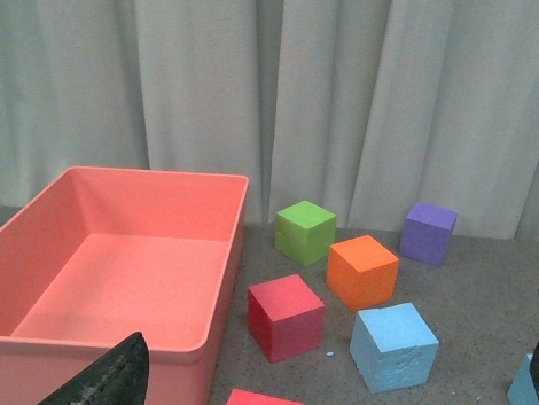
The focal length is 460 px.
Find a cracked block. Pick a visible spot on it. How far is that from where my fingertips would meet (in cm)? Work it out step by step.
Where the fingertips would meet: at (340, 350), depth ≈ 10.2 cm
Cracked block: at (392, 341), depth ≈ 43.1 cm
Ahead = object depth − fingertip depth = 43.1 − 10.2 = 32.9 cm
Right of the fingertips ≈ 8.3 cm
Down from the fingertips ≈ 5.1 cm
Distance = √(ahead² + right² + down²) = √(32.9² + 8.3² + 5.1²) = 34.3 cm
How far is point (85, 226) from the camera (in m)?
0.653
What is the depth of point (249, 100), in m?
0.632
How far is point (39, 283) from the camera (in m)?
0.541
